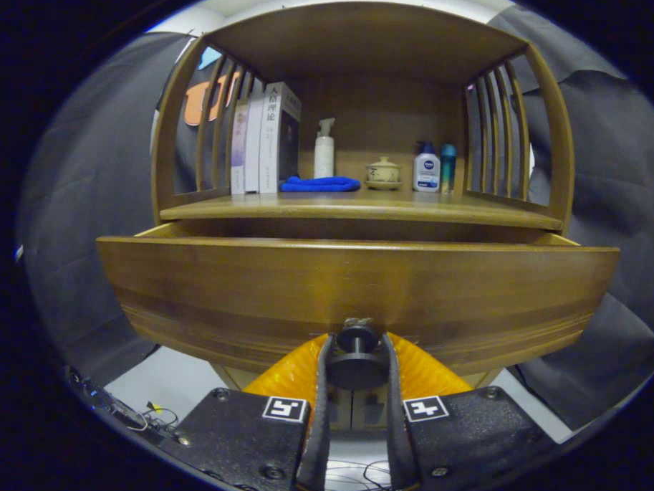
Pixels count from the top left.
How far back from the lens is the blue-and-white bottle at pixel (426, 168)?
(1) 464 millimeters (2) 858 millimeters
1
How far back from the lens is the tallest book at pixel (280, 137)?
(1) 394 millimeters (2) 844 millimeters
1
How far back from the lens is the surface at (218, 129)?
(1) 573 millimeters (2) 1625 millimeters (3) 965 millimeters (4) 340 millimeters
4
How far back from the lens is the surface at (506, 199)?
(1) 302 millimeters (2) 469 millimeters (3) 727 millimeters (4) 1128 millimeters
1
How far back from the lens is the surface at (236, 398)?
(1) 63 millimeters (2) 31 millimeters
1
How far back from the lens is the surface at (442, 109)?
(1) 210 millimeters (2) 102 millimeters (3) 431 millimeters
3
